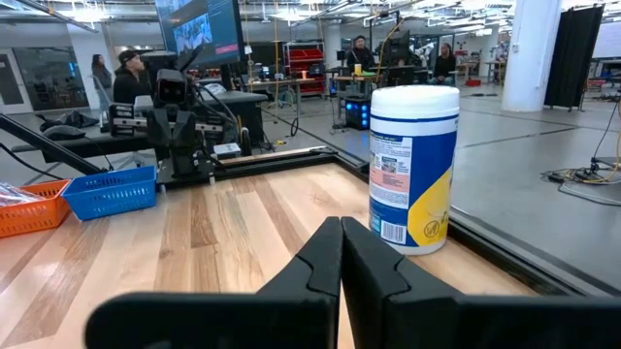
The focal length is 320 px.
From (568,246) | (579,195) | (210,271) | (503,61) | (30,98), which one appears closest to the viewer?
(210,271)

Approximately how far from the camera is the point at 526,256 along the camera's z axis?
37.5 centimetres

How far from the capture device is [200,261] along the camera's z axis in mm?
427

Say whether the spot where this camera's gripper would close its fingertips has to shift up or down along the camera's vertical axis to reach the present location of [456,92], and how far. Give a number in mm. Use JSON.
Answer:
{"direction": "up", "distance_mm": 115}

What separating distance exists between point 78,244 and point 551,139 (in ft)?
15.92

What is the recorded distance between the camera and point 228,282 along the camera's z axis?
381 mm

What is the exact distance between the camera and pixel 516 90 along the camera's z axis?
203.53 inches

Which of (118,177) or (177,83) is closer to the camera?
(177,83)

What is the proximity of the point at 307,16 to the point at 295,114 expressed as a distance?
1635mm

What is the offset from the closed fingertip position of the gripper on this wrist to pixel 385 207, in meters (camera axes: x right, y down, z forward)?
(0.087, 0.024, 0.302)

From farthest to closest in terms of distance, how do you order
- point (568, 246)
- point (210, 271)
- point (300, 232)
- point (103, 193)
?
point (568, 246) → point (103, 193) → point (300, 232) → point (210, 271)

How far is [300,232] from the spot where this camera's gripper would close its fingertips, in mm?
386

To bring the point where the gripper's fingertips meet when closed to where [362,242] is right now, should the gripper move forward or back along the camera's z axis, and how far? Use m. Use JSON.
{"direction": "back", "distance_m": 0.025}

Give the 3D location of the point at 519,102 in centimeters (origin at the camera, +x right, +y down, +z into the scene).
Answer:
(346.5, -121.1, 519.9)

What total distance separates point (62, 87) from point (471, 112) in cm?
667.2

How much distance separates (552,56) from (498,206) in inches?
171.68

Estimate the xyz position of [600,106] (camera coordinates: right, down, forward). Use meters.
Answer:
(4.857, -1.161, 5.263)

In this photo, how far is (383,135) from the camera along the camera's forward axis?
0.38 m

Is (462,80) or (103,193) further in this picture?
(462,80)

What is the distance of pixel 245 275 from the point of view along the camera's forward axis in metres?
0.39

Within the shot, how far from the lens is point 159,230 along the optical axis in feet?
1.68

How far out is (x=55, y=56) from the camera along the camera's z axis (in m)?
4.78

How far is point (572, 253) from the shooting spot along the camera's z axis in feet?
5.85

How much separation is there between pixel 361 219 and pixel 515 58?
5867mm

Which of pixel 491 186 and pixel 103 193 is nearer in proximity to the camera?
pixel 103 193

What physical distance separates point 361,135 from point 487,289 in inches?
171.93

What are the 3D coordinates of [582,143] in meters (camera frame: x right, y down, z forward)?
(3.200, -0.369, 3.685)
